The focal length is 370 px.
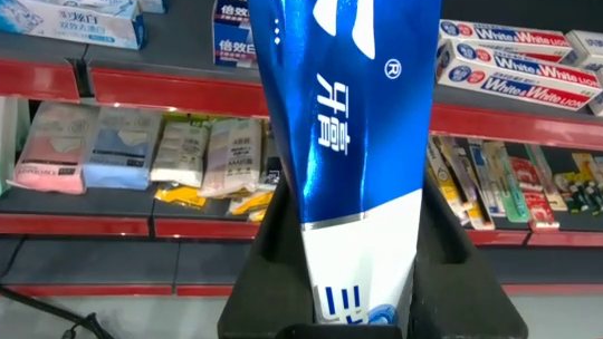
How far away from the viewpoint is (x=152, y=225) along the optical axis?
2.467ft

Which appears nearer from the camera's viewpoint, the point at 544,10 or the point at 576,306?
the point at 544,10

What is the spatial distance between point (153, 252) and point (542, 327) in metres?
1.343

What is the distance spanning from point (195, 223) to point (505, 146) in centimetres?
83.1

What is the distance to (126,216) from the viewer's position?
73.8cm

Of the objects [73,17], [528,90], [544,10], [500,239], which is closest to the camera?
[73,17]

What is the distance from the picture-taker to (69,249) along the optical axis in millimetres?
1065

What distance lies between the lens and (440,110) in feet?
1.459

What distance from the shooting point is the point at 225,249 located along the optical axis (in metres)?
1.124

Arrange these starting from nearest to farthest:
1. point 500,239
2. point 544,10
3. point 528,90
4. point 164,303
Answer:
point 528,90, point 544,10, point 500,239, point 164,303

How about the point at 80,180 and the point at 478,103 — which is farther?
the point at 80,180

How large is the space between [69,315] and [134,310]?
16.5 cm

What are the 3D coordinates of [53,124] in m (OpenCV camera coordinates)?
(-0.498, -0.090, 0.753)

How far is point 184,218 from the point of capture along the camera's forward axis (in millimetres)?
757

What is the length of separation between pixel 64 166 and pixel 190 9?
0.460 metres

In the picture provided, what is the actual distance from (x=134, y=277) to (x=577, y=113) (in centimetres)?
109.7

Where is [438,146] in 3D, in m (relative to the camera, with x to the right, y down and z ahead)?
(0.345, -0.056, 0.916)

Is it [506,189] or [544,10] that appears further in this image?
[506,189]

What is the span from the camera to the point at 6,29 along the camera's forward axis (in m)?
0.381

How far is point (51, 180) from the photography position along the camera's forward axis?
714mm

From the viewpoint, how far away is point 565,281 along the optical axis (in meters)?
1.240

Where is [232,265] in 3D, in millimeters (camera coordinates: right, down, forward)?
(-208, 292, 1107)

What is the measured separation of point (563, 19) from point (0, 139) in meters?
1.031
